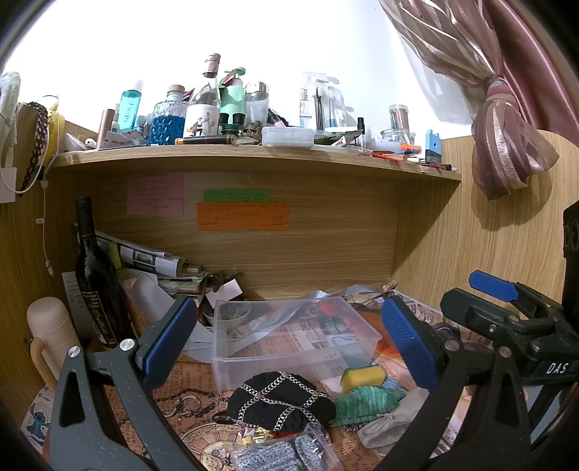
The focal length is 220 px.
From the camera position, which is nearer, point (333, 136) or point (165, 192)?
point (333, 136)

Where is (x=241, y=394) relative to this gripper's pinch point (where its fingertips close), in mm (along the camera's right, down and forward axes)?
(-56, 158, 82)

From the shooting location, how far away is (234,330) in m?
0.407

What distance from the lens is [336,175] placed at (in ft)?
1.671

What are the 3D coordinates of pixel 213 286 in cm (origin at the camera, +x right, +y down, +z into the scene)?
(-15.9, 11.1, 44.3)

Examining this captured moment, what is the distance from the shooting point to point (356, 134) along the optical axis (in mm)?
269

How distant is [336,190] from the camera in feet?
1.700

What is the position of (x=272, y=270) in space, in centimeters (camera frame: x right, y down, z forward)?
(-3.8, 8.6, 51.8)

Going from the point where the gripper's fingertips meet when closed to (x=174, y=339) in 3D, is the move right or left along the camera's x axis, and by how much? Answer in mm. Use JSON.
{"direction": "left", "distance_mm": 48}

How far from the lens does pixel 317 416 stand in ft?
0.582

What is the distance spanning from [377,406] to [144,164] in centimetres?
48.3

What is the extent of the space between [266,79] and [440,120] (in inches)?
17.84

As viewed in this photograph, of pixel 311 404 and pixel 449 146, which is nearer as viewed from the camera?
pixel 311 404

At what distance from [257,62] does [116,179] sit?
1.440 feet

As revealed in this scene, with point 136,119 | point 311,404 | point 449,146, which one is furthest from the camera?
point 449,146

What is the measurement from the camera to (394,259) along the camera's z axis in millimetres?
592

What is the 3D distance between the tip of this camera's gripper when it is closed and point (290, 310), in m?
0.328

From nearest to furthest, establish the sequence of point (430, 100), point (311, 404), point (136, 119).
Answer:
point (311, 404) → point (136, 119) → point (430, 100)

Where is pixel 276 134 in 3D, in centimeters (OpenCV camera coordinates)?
(-1.4, -11.6, 24.2)

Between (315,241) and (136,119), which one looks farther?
(315,241)

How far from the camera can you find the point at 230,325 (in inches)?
15.92

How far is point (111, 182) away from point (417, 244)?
757mm

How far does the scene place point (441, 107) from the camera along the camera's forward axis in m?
0.402

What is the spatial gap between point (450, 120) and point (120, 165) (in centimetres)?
69.8

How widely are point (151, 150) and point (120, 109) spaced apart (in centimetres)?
18.2

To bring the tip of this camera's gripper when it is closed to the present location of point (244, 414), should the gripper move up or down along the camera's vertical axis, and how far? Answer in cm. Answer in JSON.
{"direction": "down", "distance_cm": 16.5}

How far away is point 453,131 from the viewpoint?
0.387 meters
